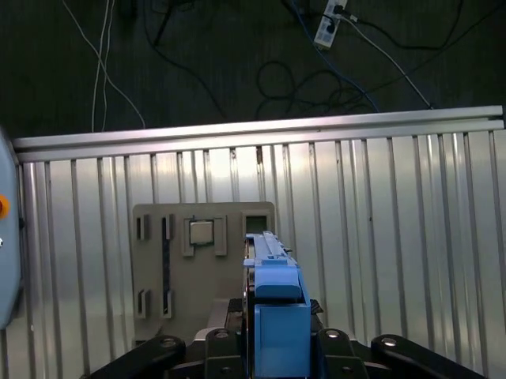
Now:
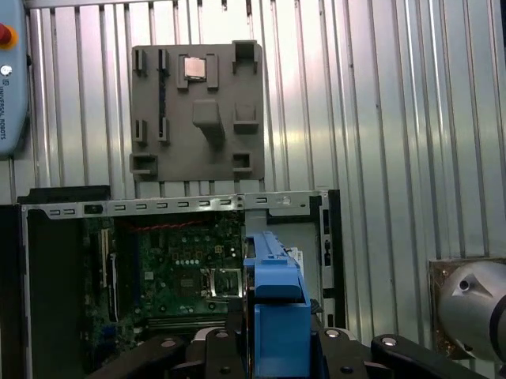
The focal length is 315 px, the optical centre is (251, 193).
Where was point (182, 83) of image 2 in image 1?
[187, 250]
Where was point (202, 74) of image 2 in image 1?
[209, 238]
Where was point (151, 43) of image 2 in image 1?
[154, 202]
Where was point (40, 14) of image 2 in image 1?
[34, 168]
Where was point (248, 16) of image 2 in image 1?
[259, 164]
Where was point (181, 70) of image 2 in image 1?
[187, 237]
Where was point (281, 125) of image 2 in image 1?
hidden
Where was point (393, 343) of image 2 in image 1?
on the gripper
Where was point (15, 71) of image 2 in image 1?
[7, 241]
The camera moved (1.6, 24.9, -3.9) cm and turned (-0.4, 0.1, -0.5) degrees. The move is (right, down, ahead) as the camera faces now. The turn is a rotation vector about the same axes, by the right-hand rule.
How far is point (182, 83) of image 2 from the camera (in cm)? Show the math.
In image 1: (187, 250)
Lens distortion: small
Corrected for the turn = (187, 250) rotated by (0.4, -0.1, 0.5) degrees = (186, 247)
Parallax in y = 247 - 83 = 164 px
Pixels from centre = 247 - 193 = 54 px
Depth = (focal length * move down - pixels from centre * move ahead) / parallax = (315 * 24.9 - 54 * (-3.9)) / 164 = (7843.5 - (-210.6)) / 164 = 8054.1 / 164 = 49.1 cm
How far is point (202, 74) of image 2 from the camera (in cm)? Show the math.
In image 1: (209, 238)
Lens distortion: small
Corrected for the turn = (209, 238) rotated by (0.4, -0.1, 0.5) degrees = (208, 235)
Parallax in y = 235 - 74 = 161 px
Pixels from centre = 235 - 193 = 42 px
Depth = (focal length * move down - pixels from centre * move ahead) / parallax = (315 * 24.9 - 42 * (-3.9)) / 161 = (7843.5 - (-163.8)) / 161 = 8007.3 / 161 = 49.7 cm
